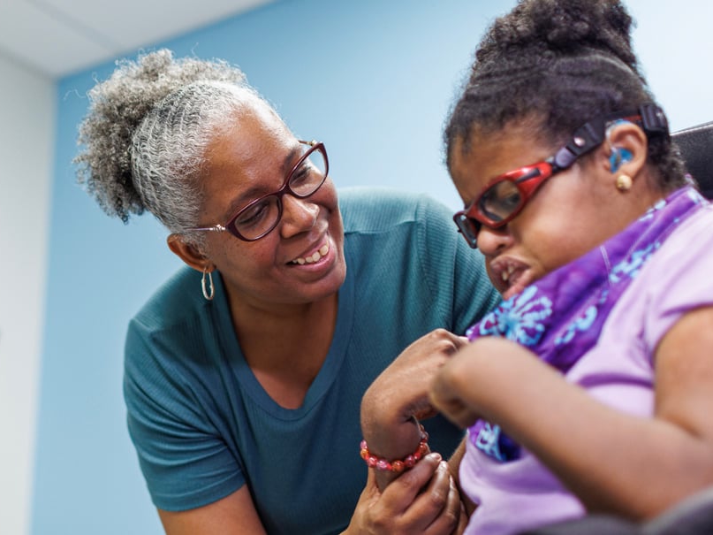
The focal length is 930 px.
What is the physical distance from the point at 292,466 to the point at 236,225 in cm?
42

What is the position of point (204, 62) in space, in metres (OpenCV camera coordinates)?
(-0.27, -0.37, 1.67)

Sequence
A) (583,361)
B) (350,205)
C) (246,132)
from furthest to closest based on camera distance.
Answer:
1. (350,205)
2. (246,132)
3. (583,361)

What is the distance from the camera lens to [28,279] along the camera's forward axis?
3.61 metres

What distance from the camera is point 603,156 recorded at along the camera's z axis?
0.92 meters

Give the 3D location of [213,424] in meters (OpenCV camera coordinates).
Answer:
(-0.24, 0.27, 1.57)

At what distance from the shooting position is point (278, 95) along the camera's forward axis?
3256mm

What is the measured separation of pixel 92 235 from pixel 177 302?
207 cm

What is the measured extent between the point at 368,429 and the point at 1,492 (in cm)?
266

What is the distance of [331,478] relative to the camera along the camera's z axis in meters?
1.53

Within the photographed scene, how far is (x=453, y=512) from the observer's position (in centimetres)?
112

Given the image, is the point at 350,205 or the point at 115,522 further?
the point at 115,522

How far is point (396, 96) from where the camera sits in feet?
9.94

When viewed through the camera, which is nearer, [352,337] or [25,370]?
[352,337]

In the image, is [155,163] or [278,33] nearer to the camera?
[155,163]

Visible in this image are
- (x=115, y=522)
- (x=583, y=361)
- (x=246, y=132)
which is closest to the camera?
(x=583, y=361)

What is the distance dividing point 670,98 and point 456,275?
1328mm

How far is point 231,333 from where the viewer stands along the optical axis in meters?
1.57

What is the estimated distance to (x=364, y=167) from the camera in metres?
3.02

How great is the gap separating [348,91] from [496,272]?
2.25 m

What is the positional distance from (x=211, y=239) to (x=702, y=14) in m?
1.74

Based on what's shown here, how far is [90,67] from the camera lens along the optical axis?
3.81 m

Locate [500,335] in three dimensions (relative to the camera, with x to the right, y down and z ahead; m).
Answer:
(0.14, 0.07, 0.93)
